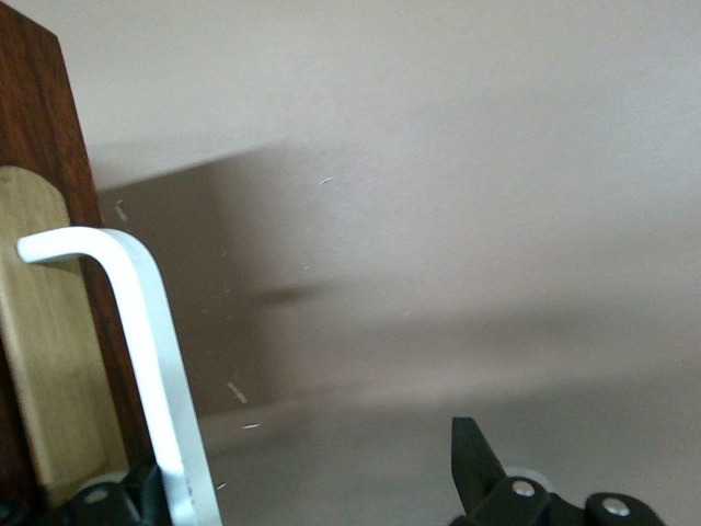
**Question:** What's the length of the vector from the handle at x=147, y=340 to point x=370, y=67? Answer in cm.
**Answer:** ~21.0 cm

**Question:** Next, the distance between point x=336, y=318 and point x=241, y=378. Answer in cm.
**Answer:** ~7.6 cm

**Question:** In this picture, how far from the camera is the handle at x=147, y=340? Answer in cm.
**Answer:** ~11.6 cm

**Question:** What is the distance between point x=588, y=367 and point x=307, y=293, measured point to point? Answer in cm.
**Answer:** ~17.6 cm

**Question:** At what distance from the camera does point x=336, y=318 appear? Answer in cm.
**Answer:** ~26.8 cm

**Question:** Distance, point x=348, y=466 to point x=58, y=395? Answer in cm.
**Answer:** ~19.5 cm

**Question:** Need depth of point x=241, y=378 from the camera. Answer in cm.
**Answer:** ~27.8 cm

